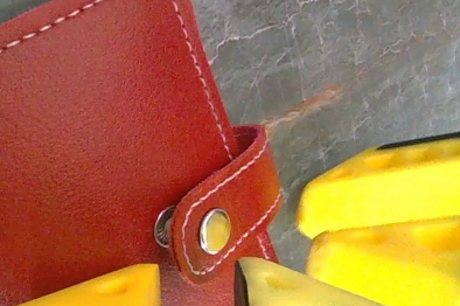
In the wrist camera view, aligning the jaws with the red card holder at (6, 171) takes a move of 32 mm left and 30 mm up.
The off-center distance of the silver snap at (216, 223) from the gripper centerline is 4 mm right.
